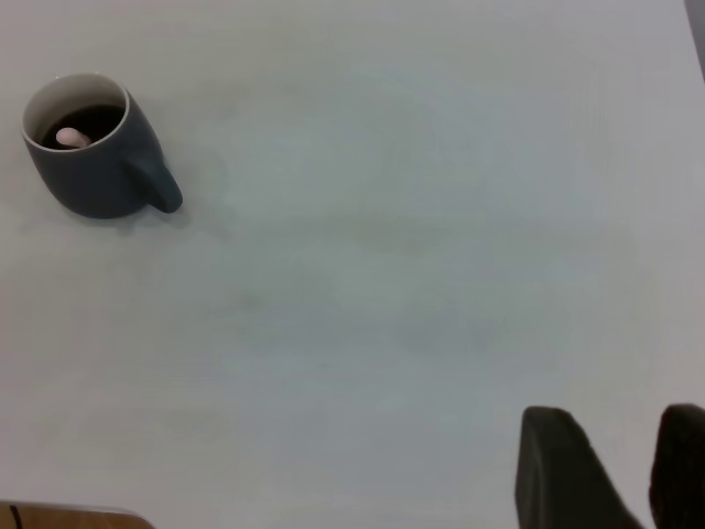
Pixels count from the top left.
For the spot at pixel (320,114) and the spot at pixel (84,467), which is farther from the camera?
The spot at pixel (320,114) sits farther back.
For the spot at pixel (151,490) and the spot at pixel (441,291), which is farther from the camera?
The spot at pixel (441,291) sits farther back.
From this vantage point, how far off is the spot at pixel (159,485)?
Roughly 459 millimeters from the viewpoint.
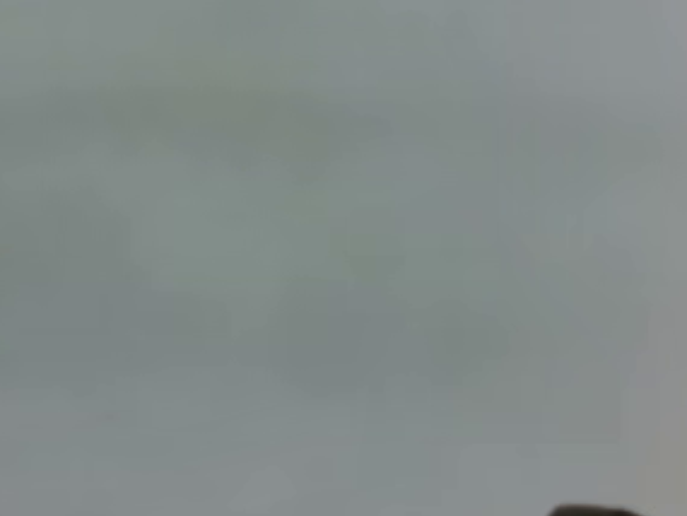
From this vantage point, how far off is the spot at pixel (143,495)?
Roughly 485 millimeters from the viewpoint.
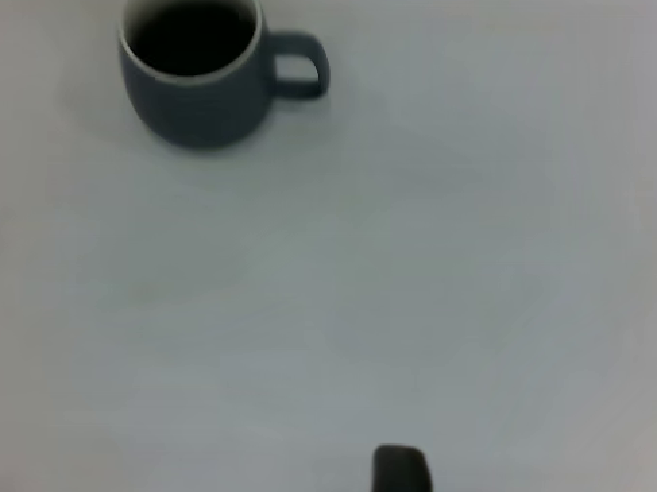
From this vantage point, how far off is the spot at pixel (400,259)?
Roughly 528 millimeters from the viewpoint.
